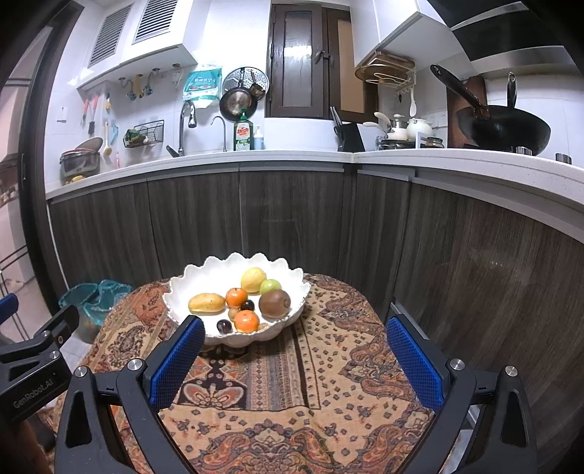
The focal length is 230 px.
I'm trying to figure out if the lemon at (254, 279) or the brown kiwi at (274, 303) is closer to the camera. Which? For the lemon at (254, 279) versus the brown kiwi at (274, 303), closer to the camera is the brown kiwi.
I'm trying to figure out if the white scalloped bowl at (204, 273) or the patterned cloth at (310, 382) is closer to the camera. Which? For the white scalloped bowl at (204, 273) versus the patterned cloth at (310, 382), closer to the camera is the patterned cloth.
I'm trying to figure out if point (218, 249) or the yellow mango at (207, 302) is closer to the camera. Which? For point (218, 249) versus the yellow mango at (207, 302), closer to the camera is the yellow mango at (207, 302).
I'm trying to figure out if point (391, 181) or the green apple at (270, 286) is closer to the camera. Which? For point (391, 181) versus the green apple at (270, 286), closer to the camera is the green apple at (270, 286).
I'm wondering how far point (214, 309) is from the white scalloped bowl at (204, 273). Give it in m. The direct distance between the white scalloped bowl at (204, 273) and point (214, 309) works out to 0.119 m.
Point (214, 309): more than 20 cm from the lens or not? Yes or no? yes
